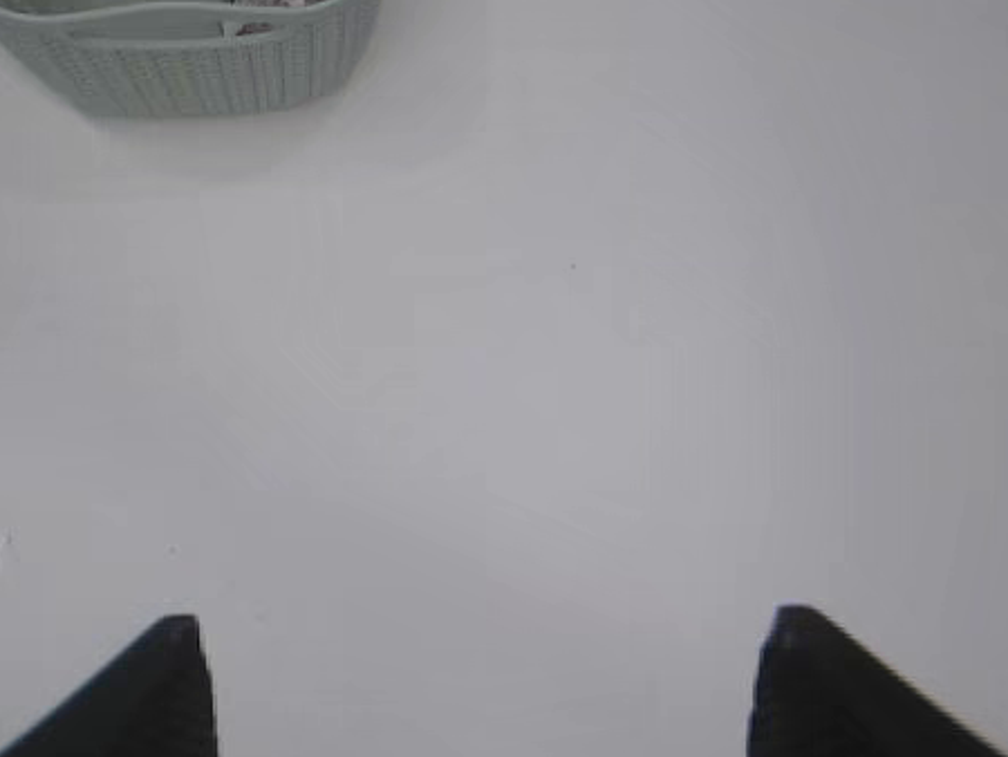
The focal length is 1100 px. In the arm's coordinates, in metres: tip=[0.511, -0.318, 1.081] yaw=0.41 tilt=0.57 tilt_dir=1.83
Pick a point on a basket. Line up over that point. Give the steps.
Basket: pixel (115, 23)
Where the gripper would land: (395, 584)
Error right in the image ≈ -0.092 m
Error up in the image ≈ 0.183 m
Image right, in the arm's axes = (cos(yaw), sin(yaw)) = (cos(0.41), sin(0.41)) = (0.917, 0.399)
Image up, in the arm's axes = (-sin(yaw), cos(yaw)) = (-0.399, 0.917)
Move = error right · image right + error up · image up = -0.092 · (0.917, 0.399) + 0.183 · (-0.399, 0.917) = (-0.157, 0.131) m
Goal = tip + move = (0.511, -0.318) + (-0.157, 0.131) = (0.354, -0.187) m
Length of the move = √((-0.157)² + 0.131²) = 0.204 m
Lined up to begin with (within 0.02 m)? 0.204 ≥ 0.02, so no
